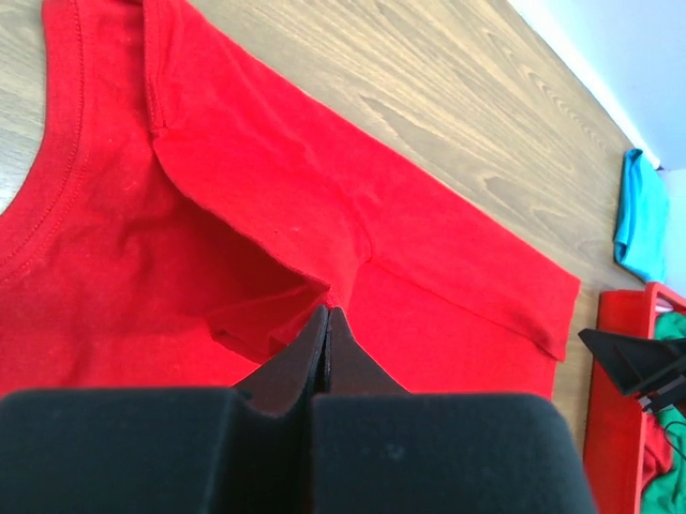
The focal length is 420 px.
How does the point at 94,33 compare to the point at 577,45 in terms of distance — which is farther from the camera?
the point at 577,45

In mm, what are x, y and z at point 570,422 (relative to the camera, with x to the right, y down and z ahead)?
(325, 232, 601)

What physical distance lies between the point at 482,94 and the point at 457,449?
517 millimetres

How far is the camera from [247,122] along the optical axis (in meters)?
0.30

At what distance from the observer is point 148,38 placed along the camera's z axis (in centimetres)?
25.8

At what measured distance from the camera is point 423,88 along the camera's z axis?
0.42 meters

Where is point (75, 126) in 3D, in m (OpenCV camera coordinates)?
(-0.157, -0.078, 0.240)

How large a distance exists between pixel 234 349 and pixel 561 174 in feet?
1.70

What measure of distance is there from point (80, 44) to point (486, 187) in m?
0.40

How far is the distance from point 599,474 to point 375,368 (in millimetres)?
682

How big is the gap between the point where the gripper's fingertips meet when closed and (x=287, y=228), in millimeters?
152

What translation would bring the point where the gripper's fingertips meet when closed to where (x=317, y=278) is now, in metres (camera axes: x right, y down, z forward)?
(-0.013, -0.007, 0.139)

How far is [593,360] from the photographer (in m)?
0.65

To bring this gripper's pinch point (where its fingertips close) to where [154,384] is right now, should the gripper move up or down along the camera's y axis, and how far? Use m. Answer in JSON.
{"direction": "down", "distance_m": 0.059}

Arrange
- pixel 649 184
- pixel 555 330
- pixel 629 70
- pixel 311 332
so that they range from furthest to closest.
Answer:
pixel 649 184, pixel 629 70, pixel 555 330, pixel 311 332

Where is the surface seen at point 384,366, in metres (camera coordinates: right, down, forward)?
(0.035, 0.095, 0.383)

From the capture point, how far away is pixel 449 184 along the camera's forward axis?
44.3cm

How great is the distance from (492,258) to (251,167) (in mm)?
306

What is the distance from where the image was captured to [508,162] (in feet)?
1.68

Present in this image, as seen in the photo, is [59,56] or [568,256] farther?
[568,256]

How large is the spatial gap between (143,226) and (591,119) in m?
0.67

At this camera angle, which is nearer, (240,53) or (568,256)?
(240,53)

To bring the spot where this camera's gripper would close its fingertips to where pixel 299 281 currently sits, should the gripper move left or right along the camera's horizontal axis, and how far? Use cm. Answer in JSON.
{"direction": "left", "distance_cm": 2.7}

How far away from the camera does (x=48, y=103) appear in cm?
23.4

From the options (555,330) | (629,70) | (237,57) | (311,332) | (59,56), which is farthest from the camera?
(629,70)

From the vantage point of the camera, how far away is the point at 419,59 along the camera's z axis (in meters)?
0.42

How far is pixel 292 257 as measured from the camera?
0.924 ft
